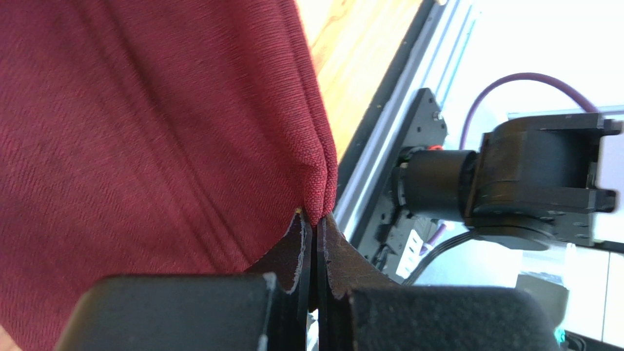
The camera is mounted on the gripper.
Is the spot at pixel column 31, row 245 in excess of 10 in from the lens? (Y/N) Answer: N
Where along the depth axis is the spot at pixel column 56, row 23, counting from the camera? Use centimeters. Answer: Roughly 12.3 cm from the viewpoint.
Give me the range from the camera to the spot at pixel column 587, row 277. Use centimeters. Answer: 317.8 cm or so.
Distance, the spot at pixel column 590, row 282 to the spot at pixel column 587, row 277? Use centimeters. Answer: Just about 4.8 cm.
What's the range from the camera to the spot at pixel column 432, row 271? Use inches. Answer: It's roughly 14.6 in from the lens.
